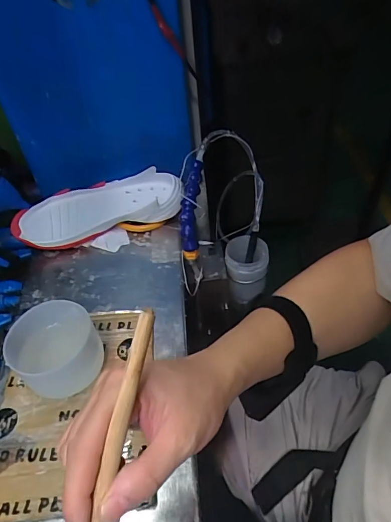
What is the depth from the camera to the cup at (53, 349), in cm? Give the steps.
Edges: (3, 349), (104, 349)
Physical size parallel to the image plane ≈ 11.5 cm
Size in pixels = 104 - 3 = 101 px
Focal length ≈ 400 px
Depth = focal length · physical size / size in pixels = 400 · 11.5 / 101 = 45.5 cm
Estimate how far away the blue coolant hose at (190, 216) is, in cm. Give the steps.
Edges: (194, 161), (189, 260)
Physical size parallel to the image plane ≈ 14.9 cm
Size in pixels = √((194 - 189)² + (260 - 161)²) = 99 px
Depth = focal length · physical size / size in pixels = 400 · 14.9 / 99 = 60.2 cm
